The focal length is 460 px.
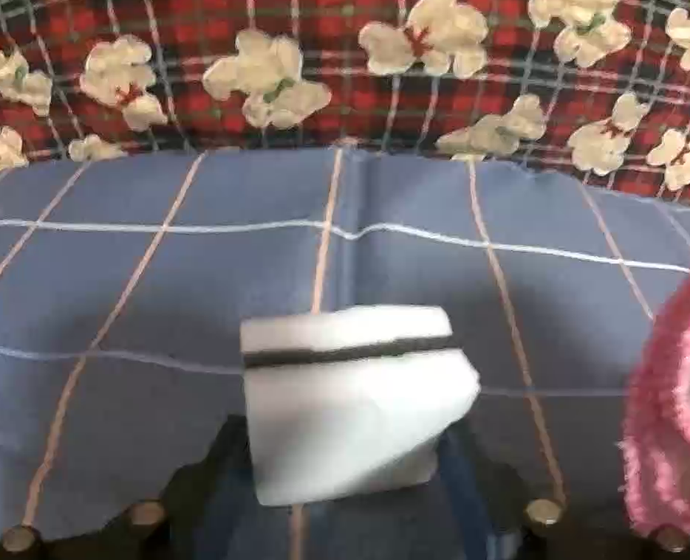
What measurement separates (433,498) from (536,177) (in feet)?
0.793

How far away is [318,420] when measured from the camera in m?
0.089

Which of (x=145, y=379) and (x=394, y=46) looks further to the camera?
(x=394, y=46)

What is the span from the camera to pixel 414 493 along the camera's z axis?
0.128 m

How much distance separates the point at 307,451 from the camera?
0.307 ft

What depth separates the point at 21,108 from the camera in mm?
257

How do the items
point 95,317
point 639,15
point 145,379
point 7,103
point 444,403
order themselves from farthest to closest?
point 7,103
point 639,15
point 95,317
point 145,379
point 444,403

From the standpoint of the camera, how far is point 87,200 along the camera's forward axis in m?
0.247

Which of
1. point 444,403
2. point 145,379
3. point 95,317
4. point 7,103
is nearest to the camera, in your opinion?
point 444,403

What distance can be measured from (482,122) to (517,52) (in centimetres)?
5.5

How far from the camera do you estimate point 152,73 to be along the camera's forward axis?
0.802 feet

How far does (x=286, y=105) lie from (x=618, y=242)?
0.228 metres

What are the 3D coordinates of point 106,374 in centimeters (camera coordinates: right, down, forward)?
(-9.3, 3.5, 15.5)

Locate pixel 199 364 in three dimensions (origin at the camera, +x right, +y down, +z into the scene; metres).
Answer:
(-0.055, 0.032, 0.163)

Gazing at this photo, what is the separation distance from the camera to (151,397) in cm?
14.9

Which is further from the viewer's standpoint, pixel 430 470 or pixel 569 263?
pixel 569 263

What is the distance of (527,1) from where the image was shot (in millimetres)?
214

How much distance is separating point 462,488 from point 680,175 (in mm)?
372

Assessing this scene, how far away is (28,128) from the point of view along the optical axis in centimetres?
27.3

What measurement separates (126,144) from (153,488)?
252 millimetres

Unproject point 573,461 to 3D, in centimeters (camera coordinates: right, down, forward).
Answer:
(8.4, 6.5, 14.0)

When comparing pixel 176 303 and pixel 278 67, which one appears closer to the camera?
pixel 176 303

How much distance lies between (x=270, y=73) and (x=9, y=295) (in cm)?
19.3
